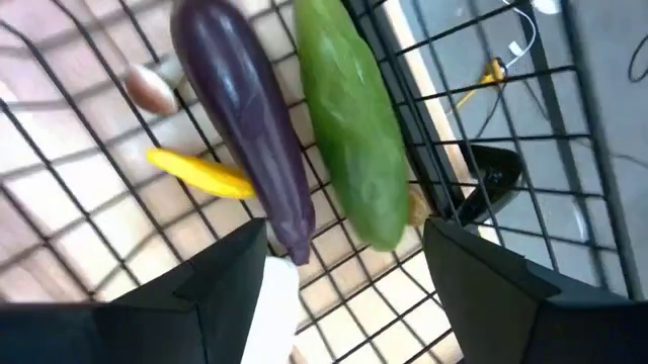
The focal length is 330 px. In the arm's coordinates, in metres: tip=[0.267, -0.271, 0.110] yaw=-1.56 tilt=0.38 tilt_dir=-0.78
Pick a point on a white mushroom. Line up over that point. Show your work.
White mushroom: pixel (152, 84)
Going straight down, the gripper lands at: (300, 198)
Gap right in the image ≈ -0.076 m
Gap up in the image ≈ 0.060 m
Image right, in the arm's axes = (cos(yaw), sin(yaw)) = (cos(-1.56), sin(-1.56)) = (0.011, -1.000)
Image up, in the arm's axes = (-sin(yaw), cos(yaw)) = (1.000, 0.011)
Move = gap right × image right + gap up × image up = -0.076 × (0.011, -1.000) + 0.060 × (1.000, 0.011) = (0.059, 0.077) m
Target = tip + move = (0.267, -0.271) + (0.059, 0.077) = (0.326, -0.194) m
Distance to move = √(0.059² + 0.077²) = 0.097 m
Lined up before the move (within 0.02 m)? 0.097 ≥ 0.02, so no
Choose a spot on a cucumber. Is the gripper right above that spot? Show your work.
Cucumber: pixel (347, 99)
Going straight down, the gripper lands at: (300, 198)
Gap right in the image ≈ 0.025 m
Gap up in the image ≈ 0.055 m
Image right, in the arm's axes = (cos(yaw), sin(yaw)) = (cos(-1.56), sin(-1.56)) = (0.011, -1.000)
Image up, in the arm's axes = (-sin(yaw), cos(yaw)) = (1.000, 0.011)
Move = gap right × image right + gap up × image up = 0.025 × (0.011, -1.000) + 0.055 × (1.000, 0.011) = (0.055, -0.024) m
Target = tip + move = (0.267, -0.271) + (0.055, -0.024) = (0.322, -0.295) m
Distance to move = √(0.055² + (-0.024)²) = 0.060 m
Lined up (within 0.02 m)? 0.060 ≥ 0.02, so no
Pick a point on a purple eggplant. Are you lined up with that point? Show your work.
Purple eggplant: pixel (221, 55)
Going straight down, the gripper lands at: (300, 198)
Gap right in the image ≈ -0.042 m
Gap up in the image ≈ 0.073 m
Image right, in the arm's axes = (cos(yaw), sin(yaw)) = (cos(-1.56), sin(-1.56)) = (0.011, -1.000)
Image up, in the arm's axes = (-sin(yaw), cos(yaw)) = (1.000, 0.011)
Move = gap right × image right + gap up × image up = -0.042 × (0.011, -1.000) + 0.073 × (1.000, 0.011) = (0.073, 0.043) m
Target = tip + move = (0.267, -0.271) + (0.073, 0.043) = (0.340, -0.228) m
Distance to move = √(0.073² + 0.043²) = 0.085 m
Lined up (within 0.02 m)? 0.085 ≥ 0.02, so no
